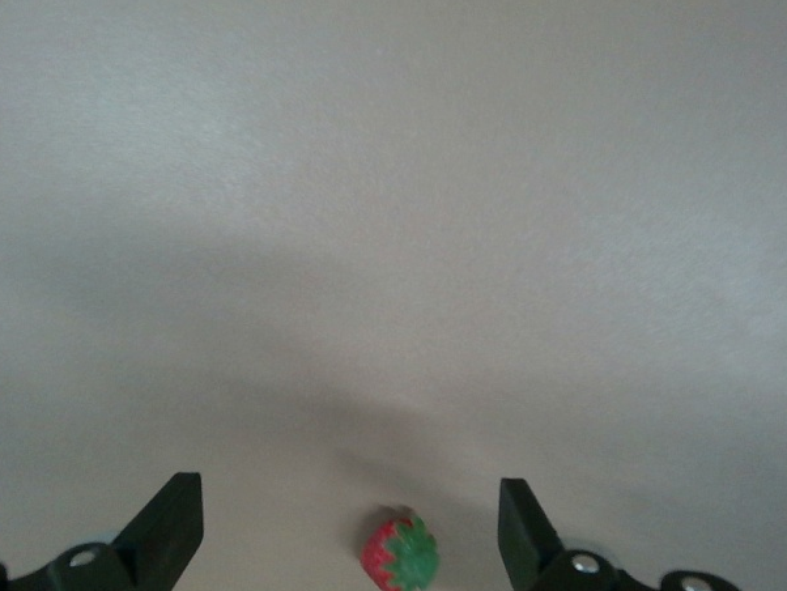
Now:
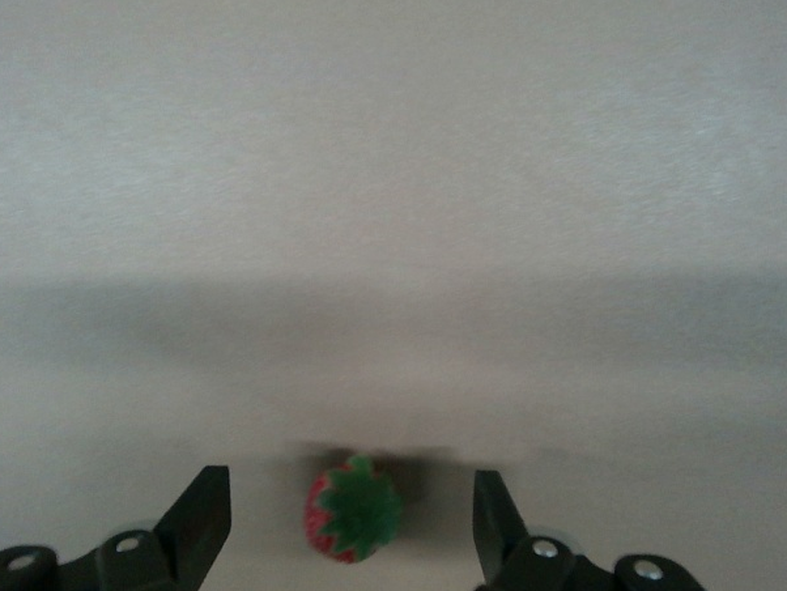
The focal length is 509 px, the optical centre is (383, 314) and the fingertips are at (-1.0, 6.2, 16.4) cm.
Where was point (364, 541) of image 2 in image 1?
[412, 579]
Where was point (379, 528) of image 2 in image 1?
[425, 574]
